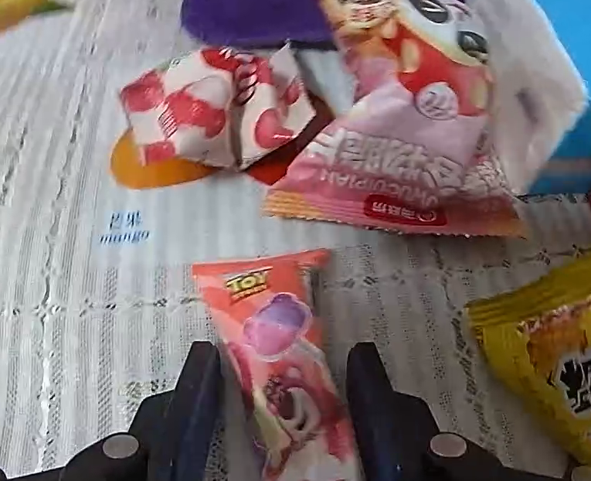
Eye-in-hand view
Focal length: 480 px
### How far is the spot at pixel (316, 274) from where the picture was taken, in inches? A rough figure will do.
5 in.

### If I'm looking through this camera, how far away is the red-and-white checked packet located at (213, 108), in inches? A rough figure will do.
5 in.

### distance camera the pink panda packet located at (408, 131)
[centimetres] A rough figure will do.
12 cm.

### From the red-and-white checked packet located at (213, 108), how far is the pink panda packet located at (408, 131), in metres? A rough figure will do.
0.06 m.

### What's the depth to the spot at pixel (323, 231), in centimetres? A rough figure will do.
15 cm.

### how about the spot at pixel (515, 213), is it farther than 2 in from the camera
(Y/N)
Y.

